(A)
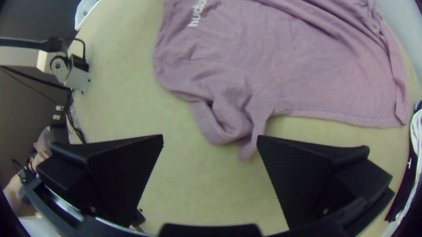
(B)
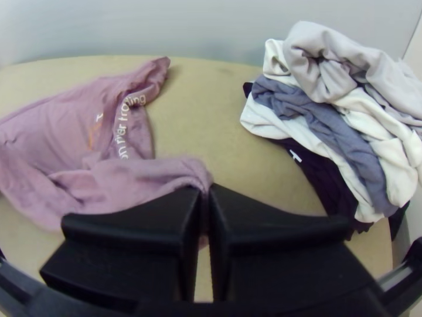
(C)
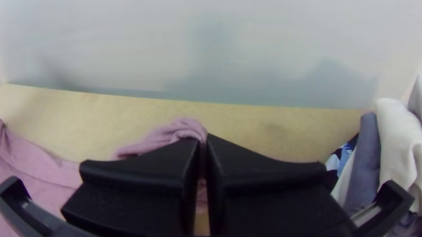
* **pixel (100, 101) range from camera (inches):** 10
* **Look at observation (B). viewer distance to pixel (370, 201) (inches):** 7
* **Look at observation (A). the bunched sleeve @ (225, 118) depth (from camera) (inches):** 8
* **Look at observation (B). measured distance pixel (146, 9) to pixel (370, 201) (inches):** 22
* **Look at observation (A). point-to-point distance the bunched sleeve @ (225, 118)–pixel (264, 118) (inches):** 2
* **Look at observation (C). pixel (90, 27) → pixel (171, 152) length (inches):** 11
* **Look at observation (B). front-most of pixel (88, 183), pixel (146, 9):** pixel (88, 183)
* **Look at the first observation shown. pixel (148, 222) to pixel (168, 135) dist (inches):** 7
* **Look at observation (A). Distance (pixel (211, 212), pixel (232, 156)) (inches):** 4
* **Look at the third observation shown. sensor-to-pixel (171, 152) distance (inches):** 3
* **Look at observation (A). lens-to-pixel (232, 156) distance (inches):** 7
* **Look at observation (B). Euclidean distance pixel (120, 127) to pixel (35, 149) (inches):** 7
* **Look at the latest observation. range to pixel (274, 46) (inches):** 9
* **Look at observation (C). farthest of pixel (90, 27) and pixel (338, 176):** pixel (90, 27)
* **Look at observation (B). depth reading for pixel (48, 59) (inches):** 17
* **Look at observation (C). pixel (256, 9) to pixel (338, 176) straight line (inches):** 9
